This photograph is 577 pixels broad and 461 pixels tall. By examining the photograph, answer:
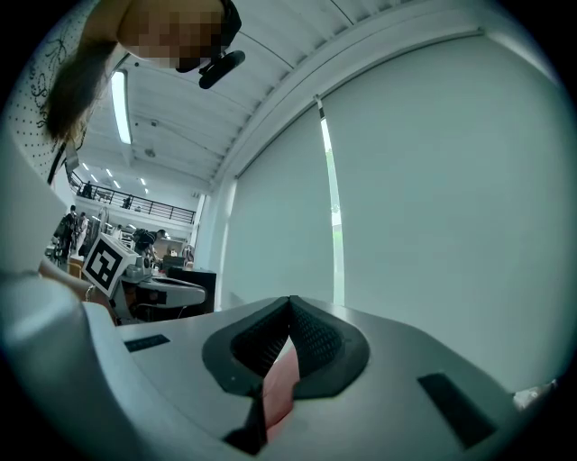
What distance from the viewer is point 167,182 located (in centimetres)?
216.9

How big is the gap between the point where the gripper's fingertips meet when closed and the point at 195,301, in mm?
144

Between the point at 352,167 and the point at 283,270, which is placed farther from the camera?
the point at 283,270

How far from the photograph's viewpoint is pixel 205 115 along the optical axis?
52.26 inches

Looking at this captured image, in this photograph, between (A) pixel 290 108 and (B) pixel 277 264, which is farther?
(A) pixel 290 108

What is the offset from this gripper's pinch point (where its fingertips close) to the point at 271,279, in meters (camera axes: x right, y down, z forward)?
(-0.122, 0.312, 0.843)

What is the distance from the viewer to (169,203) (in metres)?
5.261

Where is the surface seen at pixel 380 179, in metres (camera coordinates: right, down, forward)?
(0.410, -0.223, 0.531)

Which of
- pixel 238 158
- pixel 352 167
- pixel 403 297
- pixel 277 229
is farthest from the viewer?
pixel 238 158

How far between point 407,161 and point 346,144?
1.223 ft

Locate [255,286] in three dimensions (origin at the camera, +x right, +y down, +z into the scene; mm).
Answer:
(-286, 484, 1079)

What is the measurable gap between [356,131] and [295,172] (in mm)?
516

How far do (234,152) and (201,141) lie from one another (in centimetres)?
63.5

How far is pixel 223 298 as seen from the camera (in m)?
1.567

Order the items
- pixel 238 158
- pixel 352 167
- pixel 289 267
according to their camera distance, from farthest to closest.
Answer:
pixel 238 158 → pixel 289 267 → pixel 352 167

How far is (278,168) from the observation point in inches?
47.81

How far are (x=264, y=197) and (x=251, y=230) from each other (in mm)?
347

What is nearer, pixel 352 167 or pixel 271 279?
pixel 352 167

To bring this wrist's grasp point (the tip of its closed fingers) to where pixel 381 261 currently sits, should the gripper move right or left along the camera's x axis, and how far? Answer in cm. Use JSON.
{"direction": "right", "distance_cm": 37.0}

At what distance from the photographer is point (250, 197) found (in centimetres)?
154.1

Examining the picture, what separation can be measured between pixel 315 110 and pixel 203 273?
1.718 metres

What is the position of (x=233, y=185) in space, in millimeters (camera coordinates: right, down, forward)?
(-946, -723, 2136)

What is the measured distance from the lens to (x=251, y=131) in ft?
4.831

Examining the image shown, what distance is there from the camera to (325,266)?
66.1cm

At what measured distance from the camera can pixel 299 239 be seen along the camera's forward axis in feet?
2.731

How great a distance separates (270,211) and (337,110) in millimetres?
970

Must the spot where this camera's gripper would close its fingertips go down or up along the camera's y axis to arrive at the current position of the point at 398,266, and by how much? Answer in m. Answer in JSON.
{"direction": "down", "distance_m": 0.085}
